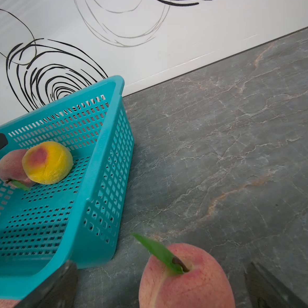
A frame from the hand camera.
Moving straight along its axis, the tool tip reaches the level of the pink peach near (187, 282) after 9 mm.
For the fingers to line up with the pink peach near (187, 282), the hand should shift 17 mm right.
